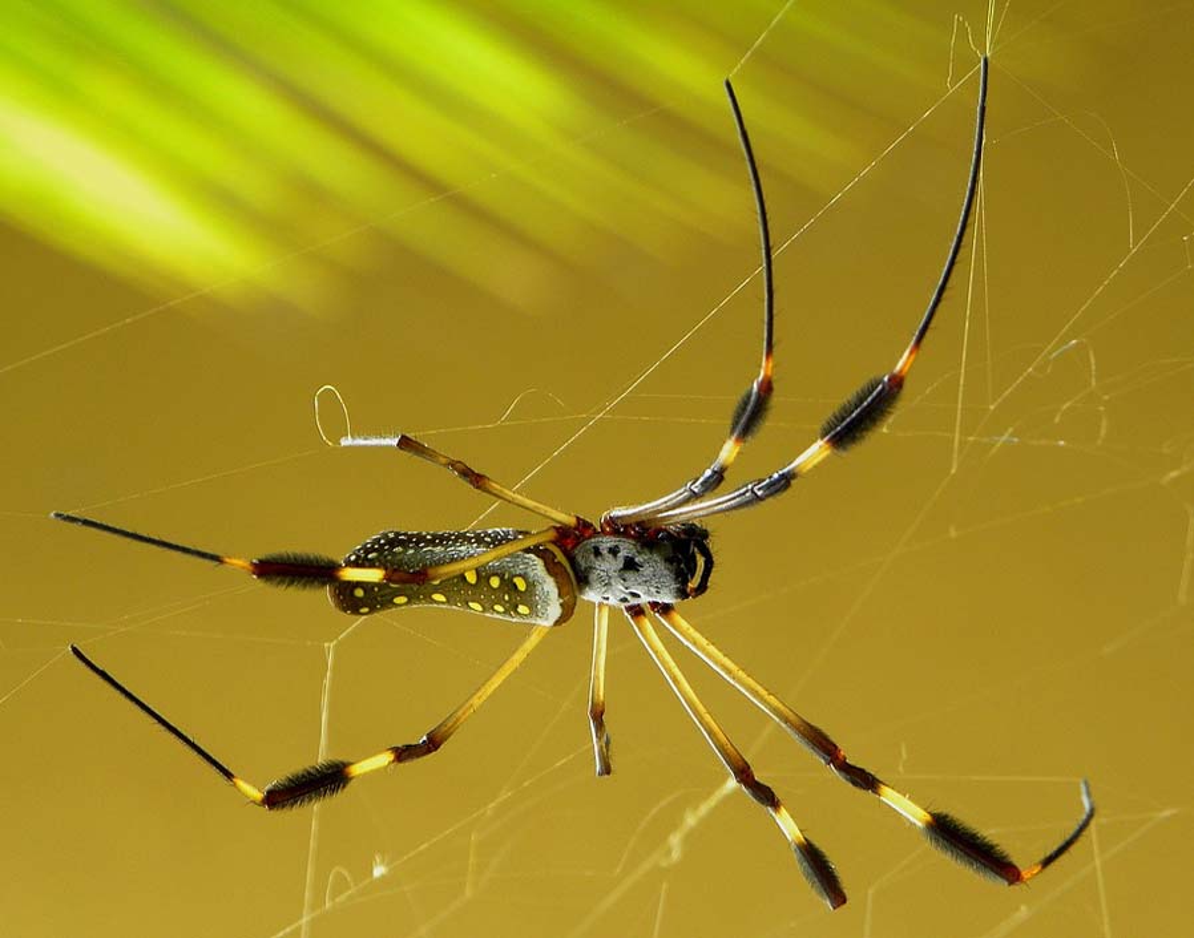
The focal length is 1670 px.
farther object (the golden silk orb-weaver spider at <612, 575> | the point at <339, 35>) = point at <339, 35>
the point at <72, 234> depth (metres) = 0.197
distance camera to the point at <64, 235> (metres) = 0.197
